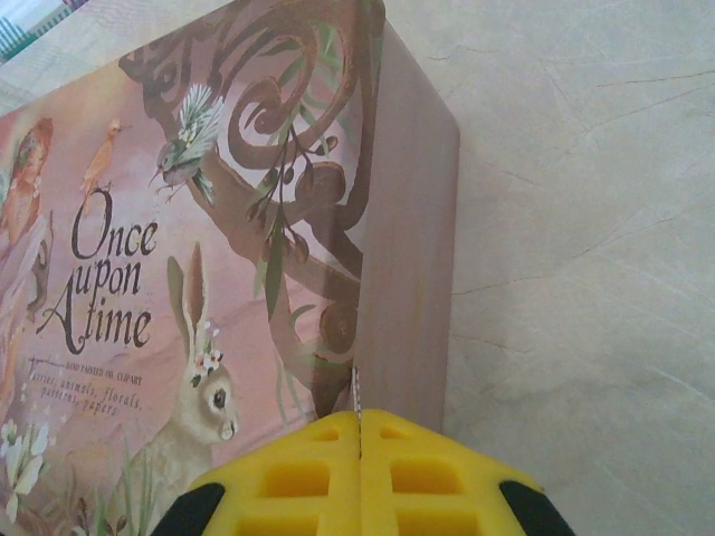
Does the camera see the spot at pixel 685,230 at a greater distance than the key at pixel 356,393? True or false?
true

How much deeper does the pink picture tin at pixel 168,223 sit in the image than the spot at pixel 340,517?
about 73 millimetres

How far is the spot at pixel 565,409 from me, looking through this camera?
about 142 millimetres

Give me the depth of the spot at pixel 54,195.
about 168 millimetres

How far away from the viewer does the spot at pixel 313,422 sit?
about 84 millimetres

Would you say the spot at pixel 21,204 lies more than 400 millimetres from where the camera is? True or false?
false

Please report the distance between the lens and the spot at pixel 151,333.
about 124 millimetres

